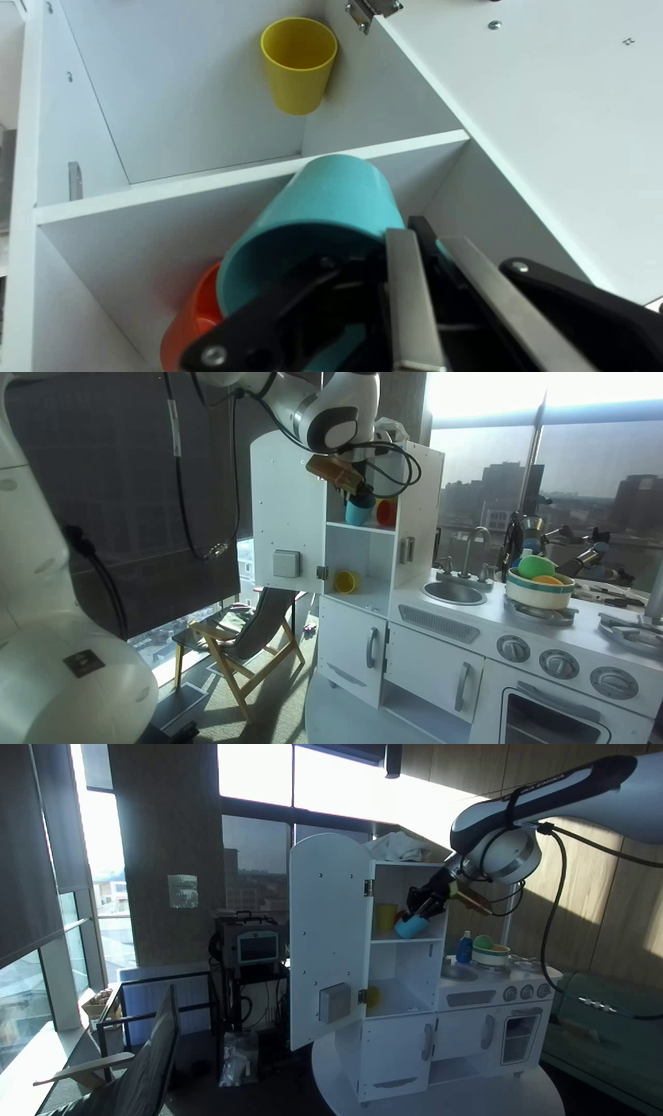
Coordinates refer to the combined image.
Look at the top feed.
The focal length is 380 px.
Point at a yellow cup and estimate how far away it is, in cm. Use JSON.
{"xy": [298, 77], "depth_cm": 38.7}
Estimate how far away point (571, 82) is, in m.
0.26
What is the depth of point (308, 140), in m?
0.55
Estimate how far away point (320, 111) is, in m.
0.48
